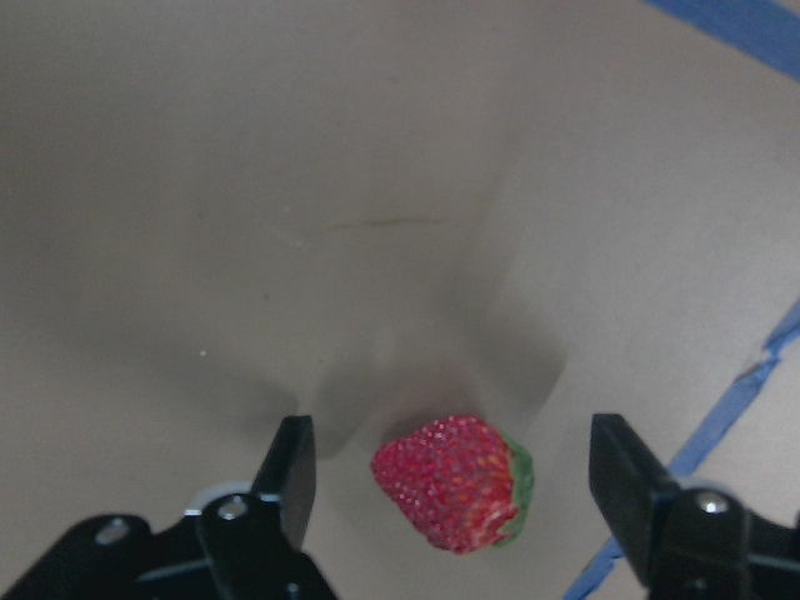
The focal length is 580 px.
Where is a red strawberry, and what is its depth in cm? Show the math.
Location: (456, 475)
Edge pixels: (420, 430), (513, 538)
Size in pixels = sqrt((513 - 420)^2 + (538 - 430)^2) = 143 px
Real size ≈ 3.3 cm
Distance from the camera = focal length * real size / size in pixels = 580 * 3.3 / 143 = 13.4 cm
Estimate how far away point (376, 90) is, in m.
0.111
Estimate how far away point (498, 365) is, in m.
0.146
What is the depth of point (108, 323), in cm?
12.9
